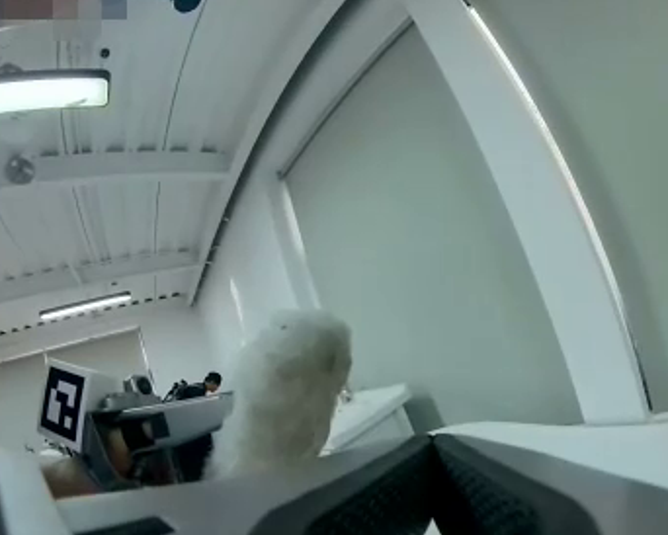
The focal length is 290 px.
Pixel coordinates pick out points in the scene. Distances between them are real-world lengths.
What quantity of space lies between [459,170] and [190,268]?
3.432 m

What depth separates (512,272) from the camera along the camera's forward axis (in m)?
0.955

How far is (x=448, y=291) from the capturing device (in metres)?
1.203

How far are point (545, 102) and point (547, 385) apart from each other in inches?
42.06

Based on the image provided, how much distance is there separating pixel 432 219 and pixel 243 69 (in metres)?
1.456

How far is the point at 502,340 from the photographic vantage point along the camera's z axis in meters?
1.012

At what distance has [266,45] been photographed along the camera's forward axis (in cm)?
155.9

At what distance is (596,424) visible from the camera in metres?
0.607

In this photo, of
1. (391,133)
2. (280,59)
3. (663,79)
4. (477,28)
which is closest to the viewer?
(663,79)

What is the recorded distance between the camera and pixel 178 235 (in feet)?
10.524

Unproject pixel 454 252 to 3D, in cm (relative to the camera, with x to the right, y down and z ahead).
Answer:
(49.1, -6.5, 116.2)

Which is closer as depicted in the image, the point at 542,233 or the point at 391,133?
the point at 542,233

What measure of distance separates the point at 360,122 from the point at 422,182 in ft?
1.854

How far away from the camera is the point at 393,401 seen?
1271 millimetres

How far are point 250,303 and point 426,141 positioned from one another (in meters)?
2.050

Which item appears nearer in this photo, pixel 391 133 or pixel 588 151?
pixel 588 151

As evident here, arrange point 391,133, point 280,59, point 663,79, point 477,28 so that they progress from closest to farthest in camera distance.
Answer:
point 663,79 → point 477,28 → point 391,133 → point 280,59

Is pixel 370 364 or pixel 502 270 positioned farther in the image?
pixel 370 364

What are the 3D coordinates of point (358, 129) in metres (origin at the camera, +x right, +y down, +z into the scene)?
(0.101, -0.746, 1.564)

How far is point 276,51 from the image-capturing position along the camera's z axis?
160.3cm

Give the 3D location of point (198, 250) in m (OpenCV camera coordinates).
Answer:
(-1.597, -0.198, 3.598)

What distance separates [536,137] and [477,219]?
398mm

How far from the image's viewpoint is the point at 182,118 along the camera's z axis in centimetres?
189.0
